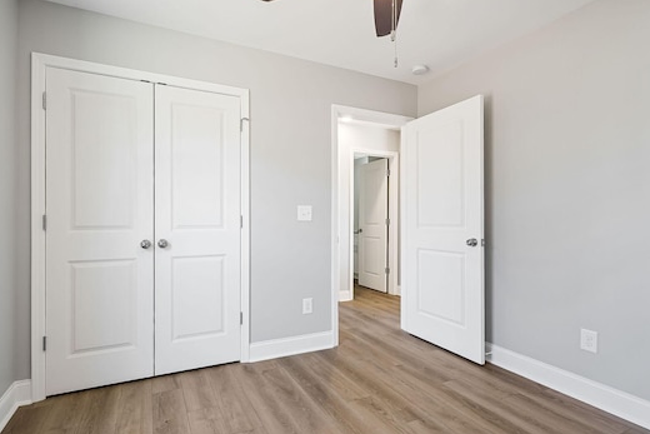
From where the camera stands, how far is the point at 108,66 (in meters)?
2.10

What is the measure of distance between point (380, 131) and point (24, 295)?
4212 mm

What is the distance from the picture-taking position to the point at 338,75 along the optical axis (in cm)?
294

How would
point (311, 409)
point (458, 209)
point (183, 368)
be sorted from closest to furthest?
point (311, 409), point (183, 368), point (458, 209)

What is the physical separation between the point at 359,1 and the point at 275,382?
2.48m

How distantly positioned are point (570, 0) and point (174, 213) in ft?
9.30

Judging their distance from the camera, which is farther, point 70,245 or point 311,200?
point 311,200

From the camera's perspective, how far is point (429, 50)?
272 centimetres

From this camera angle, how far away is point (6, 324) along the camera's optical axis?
1.74 metres

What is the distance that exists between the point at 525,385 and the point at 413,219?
1487mm

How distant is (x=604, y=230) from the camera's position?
6.98ft

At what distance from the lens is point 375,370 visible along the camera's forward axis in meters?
2.49

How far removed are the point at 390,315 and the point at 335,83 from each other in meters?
2.56

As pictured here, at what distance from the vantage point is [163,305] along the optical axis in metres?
2.27

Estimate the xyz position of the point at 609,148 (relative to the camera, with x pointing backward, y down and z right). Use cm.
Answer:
(-211, -40, 166)

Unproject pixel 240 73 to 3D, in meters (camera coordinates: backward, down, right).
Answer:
(-2.54, -1.09, -0.65)

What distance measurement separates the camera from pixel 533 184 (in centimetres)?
249

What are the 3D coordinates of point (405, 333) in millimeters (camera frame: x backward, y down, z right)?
(-3319, 1114, 761)

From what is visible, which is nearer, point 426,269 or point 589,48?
point 589,48

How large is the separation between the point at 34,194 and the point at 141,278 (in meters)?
0.79

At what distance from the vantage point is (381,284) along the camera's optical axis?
5.16 meters

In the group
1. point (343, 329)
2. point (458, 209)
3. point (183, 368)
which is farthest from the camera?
point (343, 329)

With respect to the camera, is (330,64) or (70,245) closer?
(70,245)
